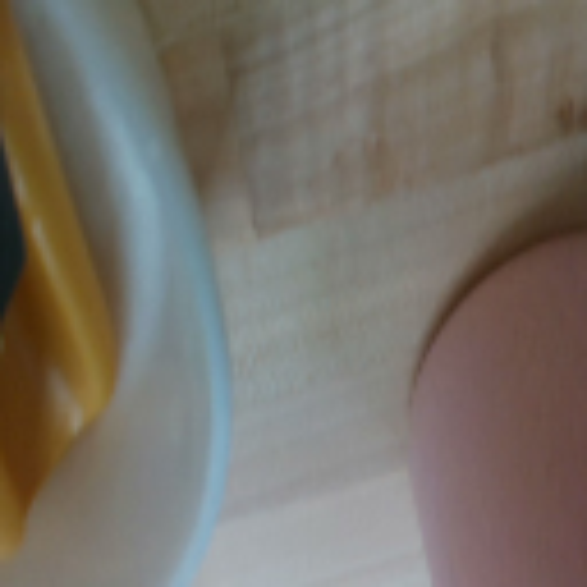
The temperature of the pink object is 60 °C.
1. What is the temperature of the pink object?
60 °C
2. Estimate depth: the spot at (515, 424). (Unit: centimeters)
11.9
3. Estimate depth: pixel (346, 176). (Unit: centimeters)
12.8
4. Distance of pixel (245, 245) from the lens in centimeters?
13.2
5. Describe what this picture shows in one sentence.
A blurry close-up shows a pale, curved-rimmed object with a glossy orange-yellow piece over it on the left and a rounded pink object on the right, against a wooden surface.
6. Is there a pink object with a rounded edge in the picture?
Yes, there is a pink object with a rounded edge on the right.
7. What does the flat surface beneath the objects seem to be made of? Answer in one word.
Wood
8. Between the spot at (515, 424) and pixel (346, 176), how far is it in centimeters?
5.4
